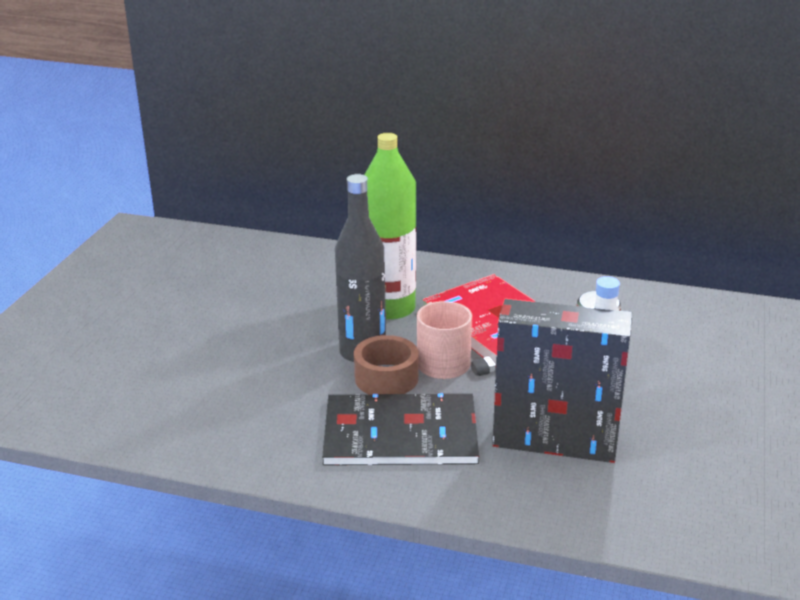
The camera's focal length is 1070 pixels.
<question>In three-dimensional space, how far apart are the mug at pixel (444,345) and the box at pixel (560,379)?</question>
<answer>~25 cm.</answer>
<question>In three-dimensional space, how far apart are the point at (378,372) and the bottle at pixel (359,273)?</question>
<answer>~15 cm.</answer>
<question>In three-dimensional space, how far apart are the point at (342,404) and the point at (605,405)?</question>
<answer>~39 cm.</answer>
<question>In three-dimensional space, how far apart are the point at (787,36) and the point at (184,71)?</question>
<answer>~113 cm.</answer>
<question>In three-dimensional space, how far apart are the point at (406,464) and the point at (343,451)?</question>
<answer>~9 cm.</answer>
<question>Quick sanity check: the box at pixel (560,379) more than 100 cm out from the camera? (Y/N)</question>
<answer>Y.</answer>
